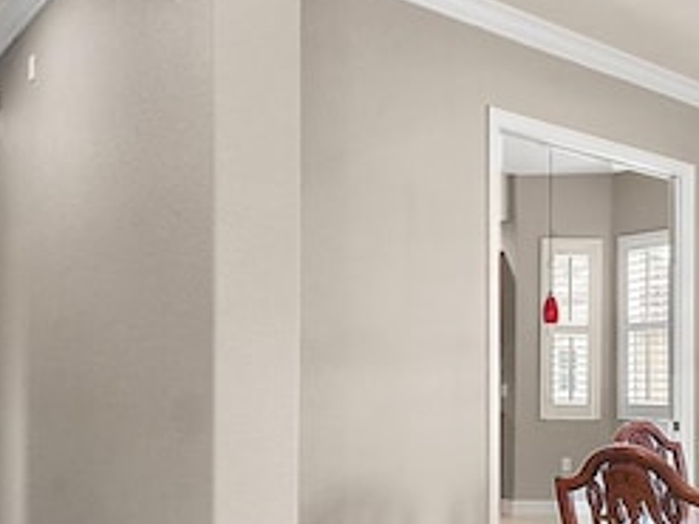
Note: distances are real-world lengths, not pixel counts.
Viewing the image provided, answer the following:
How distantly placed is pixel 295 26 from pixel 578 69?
2134 millimetres

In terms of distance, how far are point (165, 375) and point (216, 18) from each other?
1.08 meters

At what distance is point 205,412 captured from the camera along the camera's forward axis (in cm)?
268

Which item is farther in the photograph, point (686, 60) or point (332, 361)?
point (686, 60)

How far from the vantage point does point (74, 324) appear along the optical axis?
3761 millimetres

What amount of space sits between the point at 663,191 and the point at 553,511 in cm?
286

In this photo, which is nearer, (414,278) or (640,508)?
(640,508)

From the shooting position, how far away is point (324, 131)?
371 cm

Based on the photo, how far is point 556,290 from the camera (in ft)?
25.3

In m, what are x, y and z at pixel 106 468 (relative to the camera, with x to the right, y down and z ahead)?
(-0.85, 0.76, 3.39)

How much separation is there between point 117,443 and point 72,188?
1095mm

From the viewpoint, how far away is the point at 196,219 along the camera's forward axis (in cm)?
280

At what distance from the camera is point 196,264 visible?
2.78 m

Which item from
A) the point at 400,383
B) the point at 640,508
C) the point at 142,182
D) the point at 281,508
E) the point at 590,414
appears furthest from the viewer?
the point at 590,414

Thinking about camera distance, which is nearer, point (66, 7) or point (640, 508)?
point (640, 508)

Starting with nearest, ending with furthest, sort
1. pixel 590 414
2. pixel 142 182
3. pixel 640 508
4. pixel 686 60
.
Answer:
pixel 640 508, pixel 142 182, pixel 686 60, pixel 590 414

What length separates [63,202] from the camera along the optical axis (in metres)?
3.94

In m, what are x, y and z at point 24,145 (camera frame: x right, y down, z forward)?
(-1.40, -0.48, 4.50)

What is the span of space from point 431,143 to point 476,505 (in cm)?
163

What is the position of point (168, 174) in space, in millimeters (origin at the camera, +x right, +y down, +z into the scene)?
(-532, -255, 3012)

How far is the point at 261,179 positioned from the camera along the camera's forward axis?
2.79 m

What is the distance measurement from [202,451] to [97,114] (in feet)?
4.93

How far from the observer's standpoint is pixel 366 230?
148 inches
